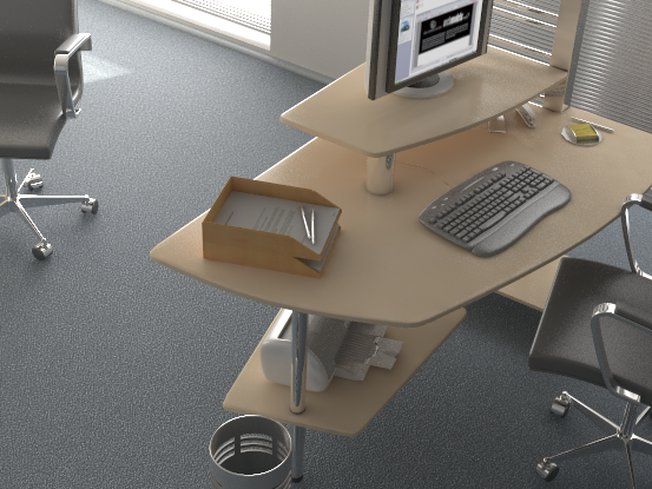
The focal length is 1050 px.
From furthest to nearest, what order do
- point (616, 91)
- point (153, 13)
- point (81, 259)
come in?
point (153, 13), point (616, 91), point (81, 259)

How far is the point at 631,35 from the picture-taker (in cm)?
414

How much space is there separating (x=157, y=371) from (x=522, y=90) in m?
1.47

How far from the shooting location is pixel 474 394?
339cm

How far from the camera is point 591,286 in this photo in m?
2.98

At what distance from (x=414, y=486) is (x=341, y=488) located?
0.70ft

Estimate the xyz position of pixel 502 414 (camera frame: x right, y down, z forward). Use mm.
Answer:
(566, 544, 3323)

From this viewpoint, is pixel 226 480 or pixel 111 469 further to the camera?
pixel 111 469

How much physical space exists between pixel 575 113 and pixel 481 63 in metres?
0.37

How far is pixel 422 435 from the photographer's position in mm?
3244

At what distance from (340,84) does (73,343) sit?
1.24 m

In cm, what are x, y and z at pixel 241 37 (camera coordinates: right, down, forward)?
(-43, -106, 536)

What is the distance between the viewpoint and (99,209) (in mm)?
4174

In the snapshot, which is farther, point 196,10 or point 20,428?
point 196,10

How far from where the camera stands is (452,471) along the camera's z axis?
313 centimetres

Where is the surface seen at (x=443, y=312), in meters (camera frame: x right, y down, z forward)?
(0.29, 0.17, 2.58)

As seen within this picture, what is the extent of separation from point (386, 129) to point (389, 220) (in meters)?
0.28

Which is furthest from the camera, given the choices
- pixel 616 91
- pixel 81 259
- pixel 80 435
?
pixel 616 91

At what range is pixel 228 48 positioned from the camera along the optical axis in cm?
536

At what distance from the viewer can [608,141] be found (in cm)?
330

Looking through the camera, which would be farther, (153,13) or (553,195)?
(153,13)

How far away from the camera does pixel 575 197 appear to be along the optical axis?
9.92 ft

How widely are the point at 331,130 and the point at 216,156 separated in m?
1.63
